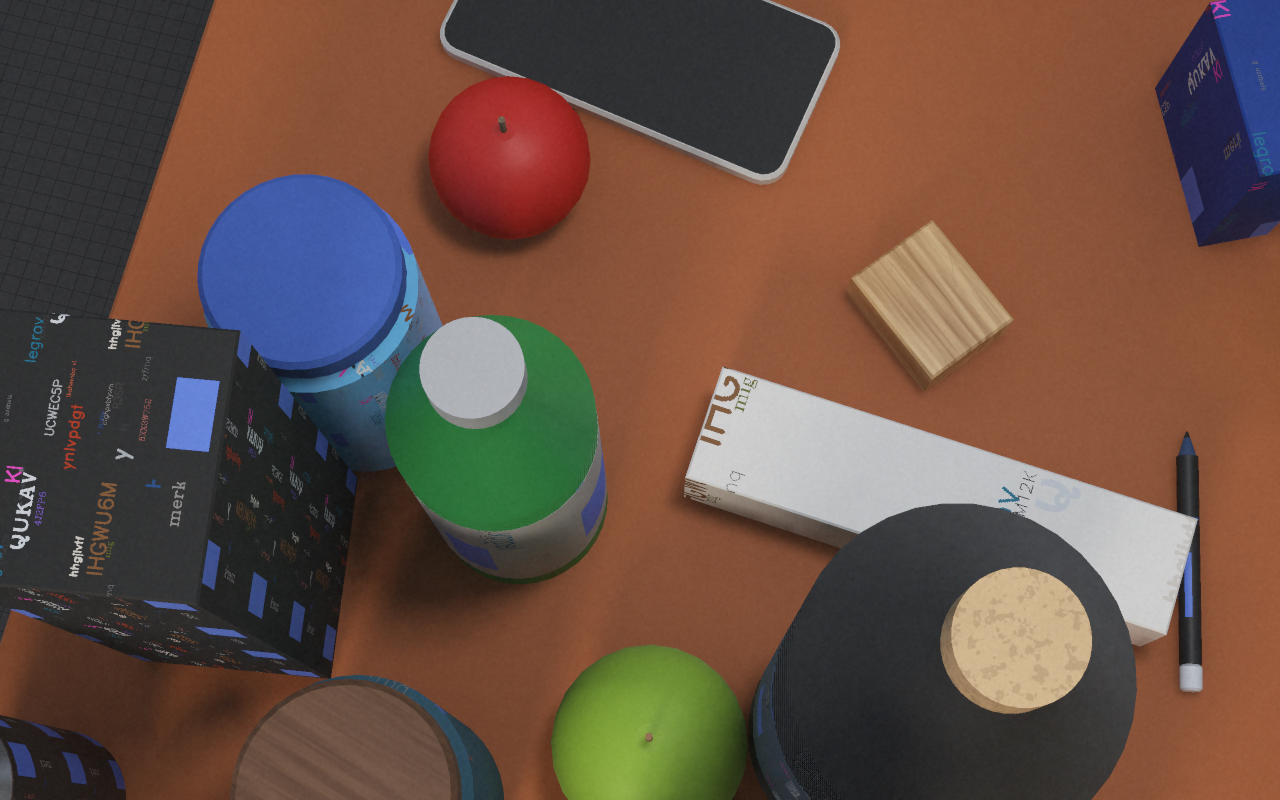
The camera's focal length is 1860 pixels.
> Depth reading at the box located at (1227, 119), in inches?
27.1 inches
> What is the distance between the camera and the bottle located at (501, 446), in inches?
21.8 inches
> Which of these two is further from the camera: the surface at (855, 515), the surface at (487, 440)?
The surface at (855, 515)
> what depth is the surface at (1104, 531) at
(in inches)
26.6 inches
